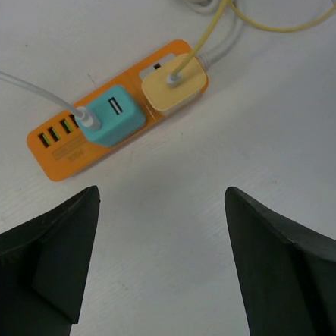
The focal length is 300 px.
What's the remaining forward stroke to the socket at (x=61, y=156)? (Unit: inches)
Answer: 3.1 inches.
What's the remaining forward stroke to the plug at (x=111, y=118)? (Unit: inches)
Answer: 2.6 inches.
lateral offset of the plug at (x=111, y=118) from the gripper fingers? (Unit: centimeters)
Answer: Left by 3.4 centimeters.
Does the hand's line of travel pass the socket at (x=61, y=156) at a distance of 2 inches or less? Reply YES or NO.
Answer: NO.
